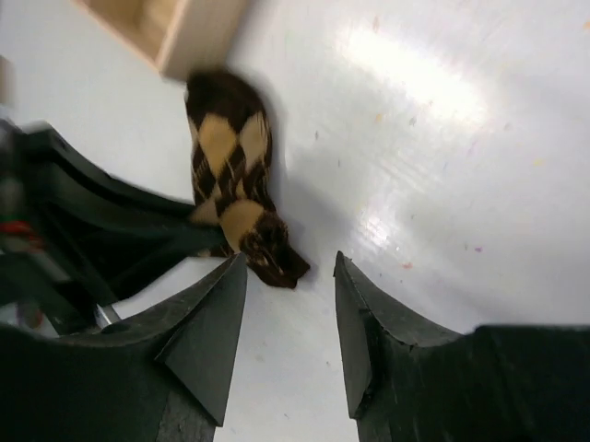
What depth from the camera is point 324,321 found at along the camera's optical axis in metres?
0.255

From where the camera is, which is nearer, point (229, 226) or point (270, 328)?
point (229, 226)

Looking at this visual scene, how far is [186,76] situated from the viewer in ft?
0.864

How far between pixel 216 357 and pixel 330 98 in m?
0.187

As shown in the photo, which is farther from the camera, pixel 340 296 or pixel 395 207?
pixel 395 207

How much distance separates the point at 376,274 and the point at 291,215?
73mm

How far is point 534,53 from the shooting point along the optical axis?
17.8 cm

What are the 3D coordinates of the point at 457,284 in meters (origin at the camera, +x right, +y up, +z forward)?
(0.089, -0.037, 0.207)

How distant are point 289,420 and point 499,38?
29.0cm

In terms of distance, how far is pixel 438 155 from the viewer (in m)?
0.206

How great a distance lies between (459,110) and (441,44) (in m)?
0.038

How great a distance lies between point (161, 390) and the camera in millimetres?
62

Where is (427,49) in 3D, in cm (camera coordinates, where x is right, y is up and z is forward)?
(7.1, 9.6, 20.3)

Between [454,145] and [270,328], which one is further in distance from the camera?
[270,328]

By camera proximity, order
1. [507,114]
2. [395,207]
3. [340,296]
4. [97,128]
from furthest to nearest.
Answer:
[97,128], [395,207], [507,114], [340,296]

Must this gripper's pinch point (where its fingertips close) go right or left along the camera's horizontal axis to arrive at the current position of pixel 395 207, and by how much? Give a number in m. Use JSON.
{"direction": "right", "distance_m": 0.062}

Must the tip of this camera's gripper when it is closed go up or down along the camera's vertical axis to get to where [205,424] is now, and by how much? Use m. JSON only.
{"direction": "down", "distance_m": 0.032}

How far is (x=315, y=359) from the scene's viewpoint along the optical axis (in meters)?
0.262

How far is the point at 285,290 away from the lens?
0.887 feet

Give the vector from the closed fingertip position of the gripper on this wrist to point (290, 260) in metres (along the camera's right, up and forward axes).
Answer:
(-0.003, -0.010, 0.099)

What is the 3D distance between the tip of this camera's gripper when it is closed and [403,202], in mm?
100

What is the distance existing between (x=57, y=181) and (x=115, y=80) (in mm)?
247

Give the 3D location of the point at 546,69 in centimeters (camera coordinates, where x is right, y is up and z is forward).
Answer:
(12.0, 7.4, 17.6)

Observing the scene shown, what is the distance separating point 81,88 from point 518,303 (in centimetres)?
44.5

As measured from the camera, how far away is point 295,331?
269 mm

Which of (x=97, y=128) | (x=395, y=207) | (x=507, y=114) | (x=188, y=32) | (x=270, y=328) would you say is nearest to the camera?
(x=507, y=114)

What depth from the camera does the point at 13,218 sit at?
0.458ft
